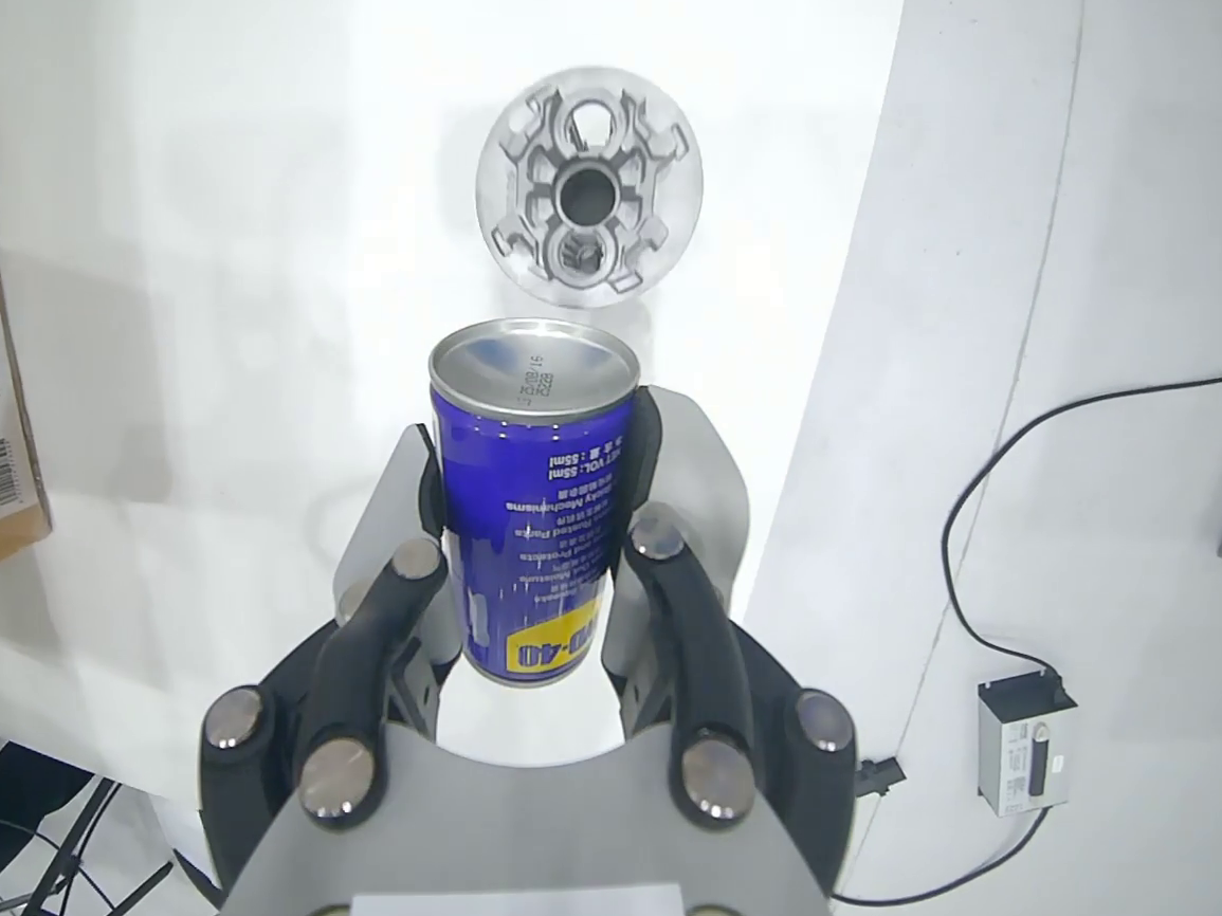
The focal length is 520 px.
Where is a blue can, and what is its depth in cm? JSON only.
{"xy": [531, 400], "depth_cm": 9.4}
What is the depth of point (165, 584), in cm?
26.5
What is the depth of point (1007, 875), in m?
0.90
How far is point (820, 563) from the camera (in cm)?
77.0
